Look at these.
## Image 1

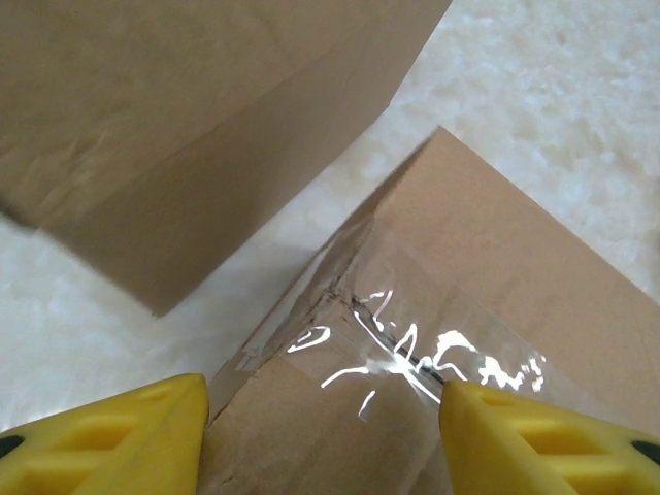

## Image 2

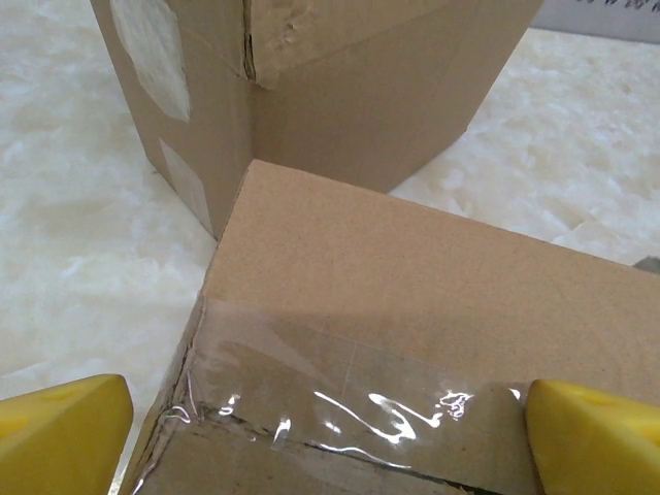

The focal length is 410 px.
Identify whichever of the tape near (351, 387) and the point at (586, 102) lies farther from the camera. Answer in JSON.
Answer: {"estimate": "point at (586, 102)"}
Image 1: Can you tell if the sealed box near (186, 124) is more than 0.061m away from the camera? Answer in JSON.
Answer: {"estimate": true}
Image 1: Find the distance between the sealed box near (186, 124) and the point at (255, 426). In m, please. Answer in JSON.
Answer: {"estimate_m": 0.074}
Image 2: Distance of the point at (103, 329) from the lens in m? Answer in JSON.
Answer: {"estimate_m": 0.241}
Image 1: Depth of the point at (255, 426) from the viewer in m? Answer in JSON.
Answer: {"estimate_m": 0.093}
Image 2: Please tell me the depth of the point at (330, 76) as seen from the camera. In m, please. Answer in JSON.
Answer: {"estimate_m": 0.143}
